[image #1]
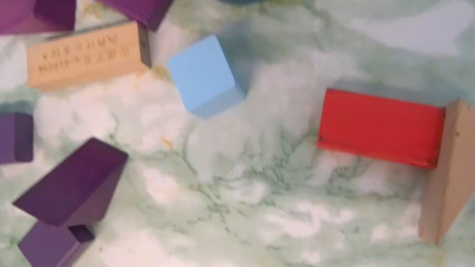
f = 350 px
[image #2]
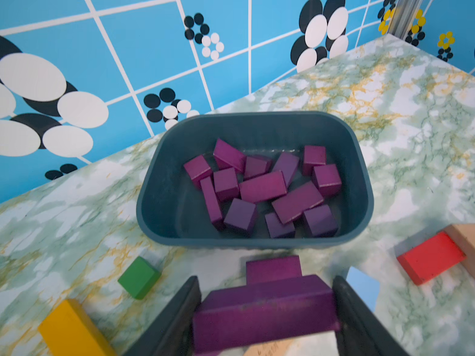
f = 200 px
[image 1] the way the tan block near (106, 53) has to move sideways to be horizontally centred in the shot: right.
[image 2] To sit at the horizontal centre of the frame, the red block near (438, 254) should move left.
